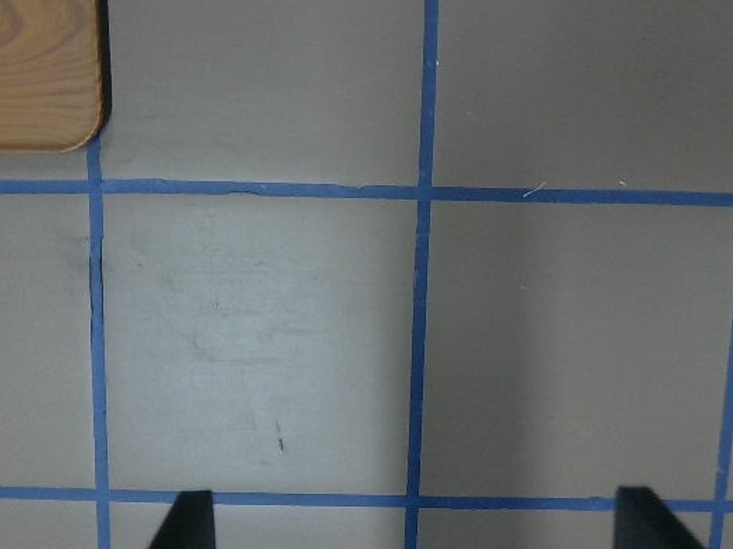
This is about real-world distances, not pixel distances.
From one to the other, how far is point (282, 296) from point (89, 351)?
15.1 cm

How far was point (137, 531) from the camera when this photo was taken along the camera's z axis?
1.674ft

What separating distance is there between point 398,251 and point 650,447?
0.810 ft

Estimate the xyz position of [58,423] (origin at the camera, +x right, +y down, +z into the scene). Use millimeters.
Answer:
(-234, 114, 497)

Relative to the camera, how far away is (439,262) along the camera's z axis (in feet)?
1.587

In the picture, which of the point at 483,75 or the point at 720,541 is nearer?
the point at 483,75

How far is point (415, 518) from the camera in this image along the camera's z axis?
20.14 inches

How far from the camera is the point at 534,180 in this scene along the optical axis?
18.75 inches

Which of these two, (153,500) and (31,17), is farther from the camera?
(153,500)

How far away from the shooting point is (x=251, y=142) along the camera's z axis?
0.470 metres

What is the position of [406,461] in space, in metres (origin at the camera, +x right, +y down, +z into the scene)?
(0.031, 0.144, 0.505)

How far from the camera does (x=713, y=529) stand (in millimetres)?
516

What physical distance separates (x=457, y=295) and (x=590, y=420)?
0.466 ft

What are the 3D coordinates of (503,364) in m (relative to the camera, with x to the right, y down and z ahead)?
(0.103, 0.068, 0.495)

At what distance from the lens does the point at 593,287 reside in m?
0.488

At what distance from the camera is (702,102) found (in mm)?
470

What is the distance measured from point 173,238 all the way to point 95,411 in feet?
0.479

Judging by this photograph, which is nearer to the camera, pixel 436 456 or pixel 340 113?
pixel 340 113

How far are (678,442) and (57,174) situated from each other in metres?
0.507

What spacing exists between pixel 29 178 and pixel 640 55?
44.8 centimetres

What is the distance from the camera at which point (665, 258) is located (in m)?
0.485
